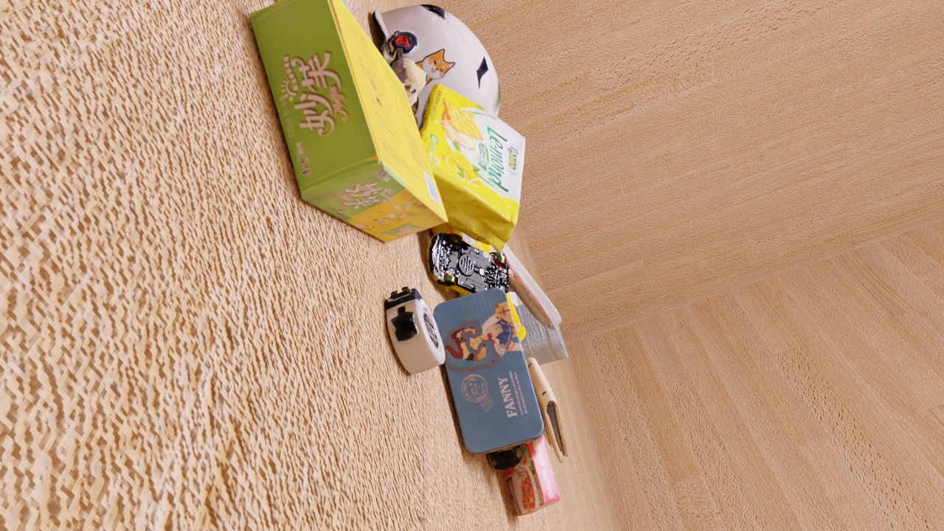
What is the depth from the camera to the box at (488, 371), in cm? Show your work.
Edges: (467, 295), (508, 448)
True size across the view ≈ 17.2 cm
Size in pixels = √((508 − 467)² + (448 − 295)²) = 158 px
Focal length ≈ 680 px
Depth = focal length × true size / size in pixels = 680 × 17.2 / 158 = 74.0 cm
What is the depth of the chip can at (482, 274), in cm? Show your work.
Edges: (428, 262), (526, 330)
True size across the view ≈ 17.0 cm
Size in pixels = √((526 − 428)² + (330 − 262)²) = 119 px
Depth = focal length × true size / size in pixels = 680 × 17.0 / 119 = 97.1 cm
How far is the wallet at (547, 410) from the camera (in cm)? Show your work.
Edges: (535, 358), (562, 462)
True size across the view ≈ 12.4 cm
Size in pixels = √((562 − 535)² + (462 − 358)²) = 107 px
Depth = focal length × true size / size in pixels = 680 × 12.4 / 107 = 78.8 cm
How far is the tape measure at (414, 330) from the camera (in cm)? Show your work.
Edges: (395, 291), (427, 370)
True size across the view ≈ 7.7 cm
Size in pixels = √((427 − 395)² + (370 − 291)²) = 85 px
Depth = focal length × true size / size in pixels = 680 × 7.7 / 85 = 61.6 cm
